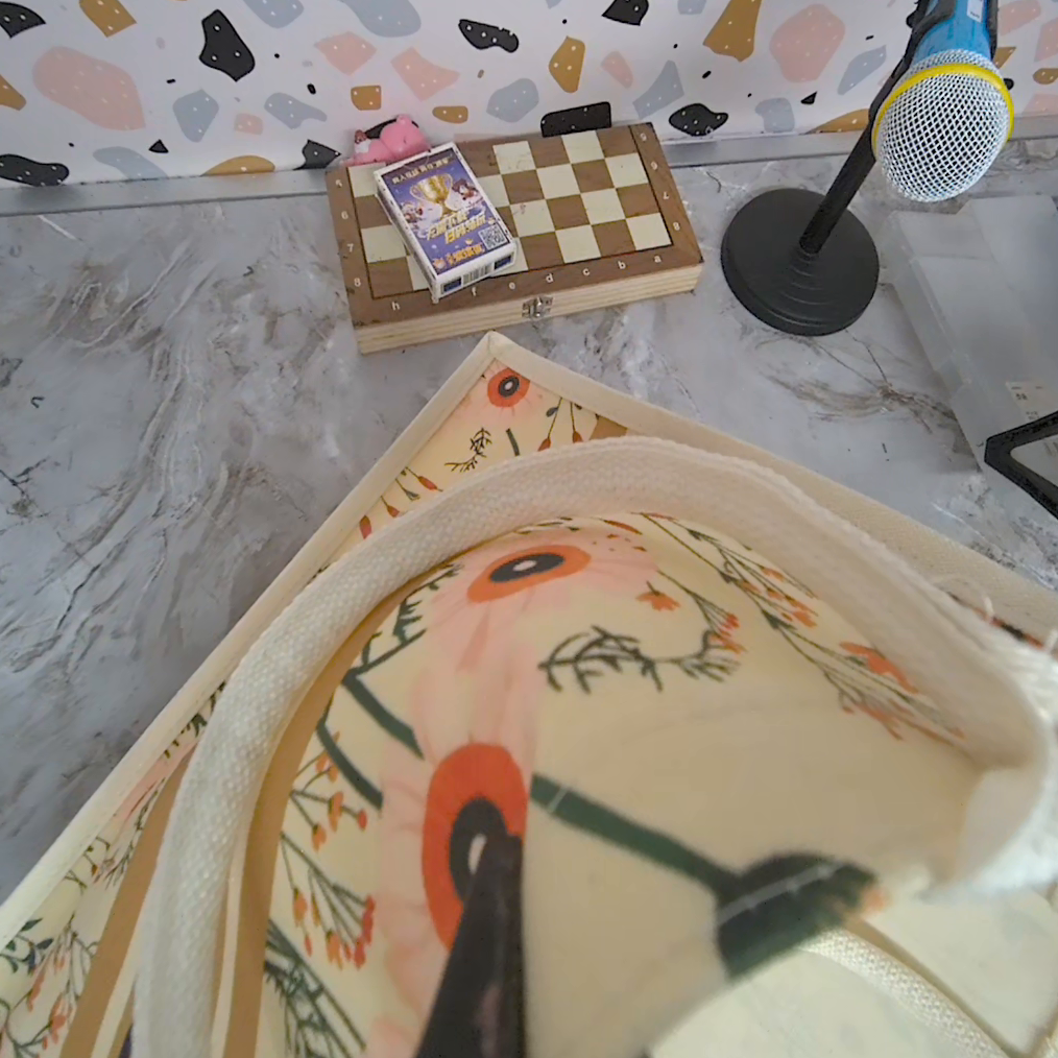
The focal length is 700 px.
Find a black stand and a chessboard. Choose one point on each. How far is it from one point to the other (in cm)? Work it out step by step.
Black stand: at (801, 264), depth: about 50.4 cm
Chessboard: at (586, 195), depth: about 48.5 cm
Offset in the image plane: about 16.0 cm
Depth offset = 50.4 - 48.5 = 1.9 cm
Straight-line distance = sqrt(offset in the image plane^2 + depth offset^2) = sqrt(16.0^2 + 1.9^2) = 16.1 cm
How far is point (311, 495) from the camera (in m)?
0.427
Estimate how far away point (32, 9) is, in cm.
40.4
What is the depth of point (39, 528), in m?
0.406
